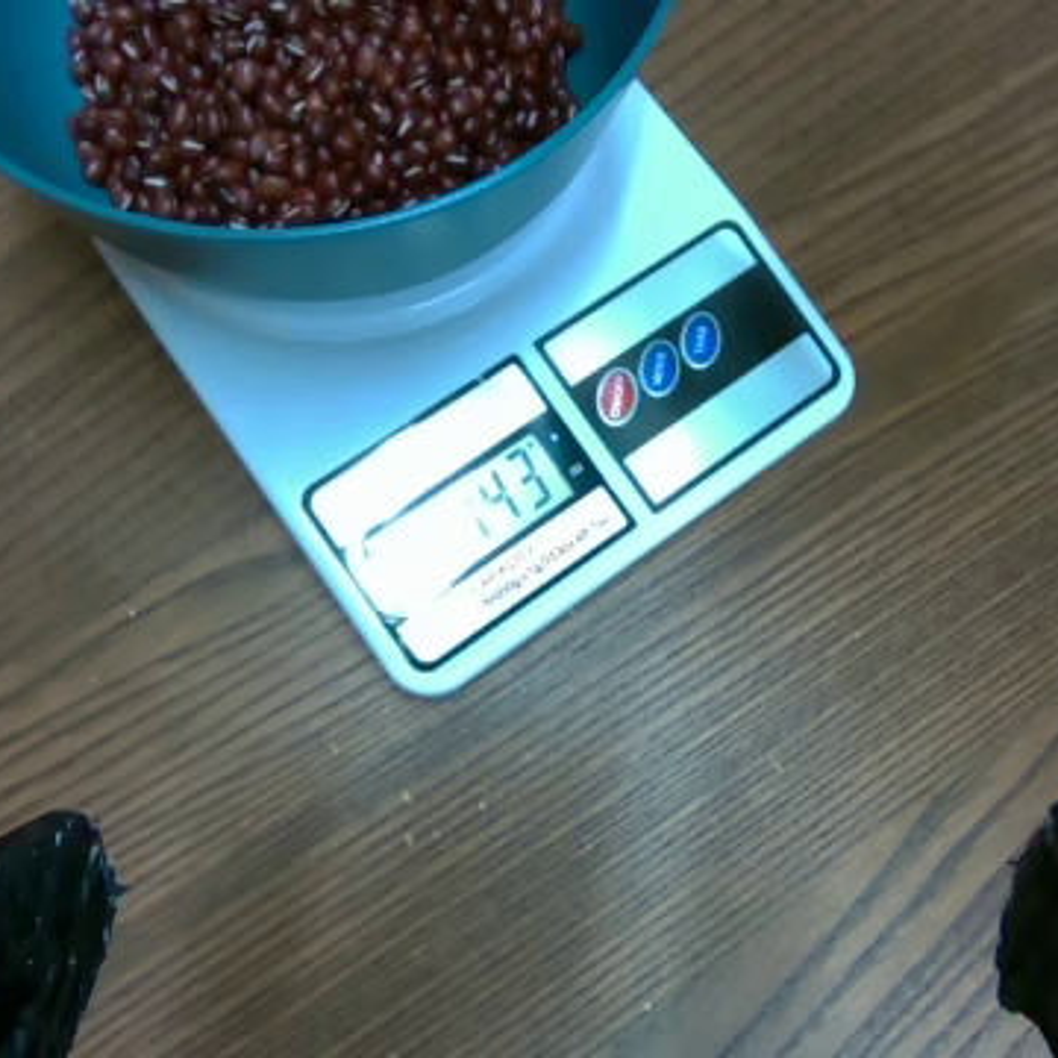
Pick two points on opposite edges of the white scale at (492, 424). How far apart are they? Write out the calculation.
Real span ≈ 14.9 cm
Edges: (260, 483), (709, 171)
Span in pixels = √((709 - 260)² + (483 - 171)²) = 547 px
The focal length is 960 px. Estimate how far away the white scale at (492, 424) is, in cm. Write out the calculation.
Depth = focal length · real span / span in pixels = 960 · 14.9 / 547 = 26.1 cm
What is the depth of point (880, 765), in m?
0.256
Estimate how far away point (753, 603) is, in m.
0.263
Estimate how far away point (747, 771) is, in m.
0.253
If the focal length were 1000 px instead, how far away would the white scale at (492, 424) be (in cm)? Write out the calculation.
Depth = focal length · real span / span in pixels = 1000 · 14.9 / 547 = 27.2 cm
